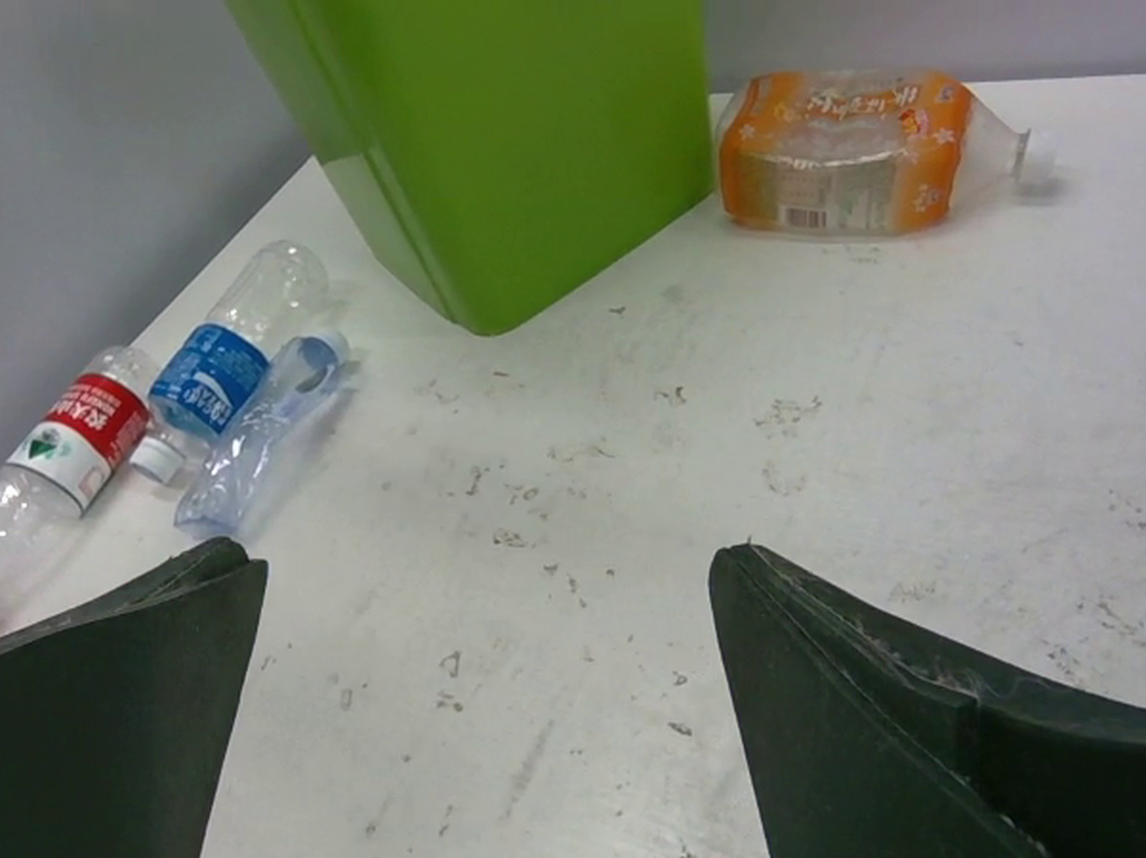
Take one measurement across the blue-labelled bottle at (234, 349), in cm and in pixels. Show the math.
Actual span ≈ 21.3 cm
Edge pixels: (135, 467), (315, 255)
Span in pixels = √((315 - 135)² + (467 - 255)²) = 278 px
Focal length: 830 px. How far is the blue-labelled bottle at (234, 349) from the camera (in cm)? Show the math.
Depth = focal length · actual span / span in pixels = 830 · 21.3 / 278 = 63.6 cm
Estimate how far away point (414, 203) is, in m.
0.511
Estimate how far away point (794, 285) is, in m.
0.531
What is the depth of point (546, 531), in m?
0.466
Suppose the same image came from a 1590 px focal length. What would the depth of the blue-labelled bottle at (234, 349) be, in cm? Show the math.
Depth = focal length · actual span / span in pixels = 1590 · 21.3 / 278 = 121.8 cm
